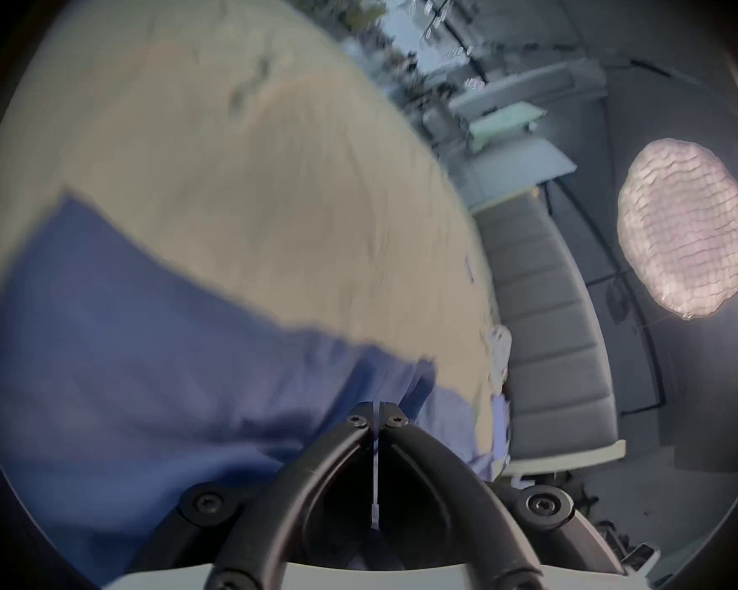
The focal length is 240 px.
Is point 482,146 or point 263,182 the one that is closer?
point 263,182

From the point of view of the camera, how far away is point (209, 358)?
10.2 cm

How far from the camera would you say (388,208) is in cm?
32.2

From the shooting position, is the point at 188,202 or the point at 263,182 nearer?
the point at 188,202

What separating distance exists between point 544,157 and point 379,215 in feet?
10.908

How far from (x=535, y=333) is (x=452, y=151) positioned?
4.228 metres

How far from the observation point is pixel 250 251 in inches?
5.33

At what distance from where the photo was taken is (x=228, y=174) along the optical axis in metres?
0.133

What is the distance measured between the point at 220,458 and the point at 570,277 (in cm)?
97.9

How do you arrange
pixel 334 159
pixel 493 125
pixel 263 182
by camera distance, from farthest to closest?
pixel 493 125 > pixel 334 159 > pixel 263 182

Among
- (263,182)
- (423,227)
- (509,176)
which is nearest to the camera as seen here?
(263,182)

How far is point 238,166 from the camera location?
0.463 ft

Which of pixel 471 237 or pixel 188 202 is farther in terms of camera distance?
pixel 471 237

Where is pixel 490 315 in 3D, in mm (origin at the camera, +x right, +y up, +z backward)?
(382, -65, -694)

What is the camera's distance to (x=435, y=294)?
36.4 cm

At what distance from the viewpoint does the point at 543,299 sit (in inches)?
27.31

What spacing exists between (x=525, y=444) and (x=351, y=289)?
0.729m

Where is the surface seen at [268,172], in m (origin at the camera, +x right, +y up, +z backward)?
(-0.079, 0.096, -0.164)

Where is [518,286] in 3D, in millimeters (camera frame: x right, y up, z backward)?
(552, 33, -779)

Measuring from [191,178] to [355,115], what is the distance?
0.353m

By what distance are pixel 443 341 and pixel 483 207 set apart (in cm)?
100.4

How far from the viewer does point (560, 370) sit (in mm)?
557

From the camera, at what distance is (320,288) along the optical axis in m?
0.176
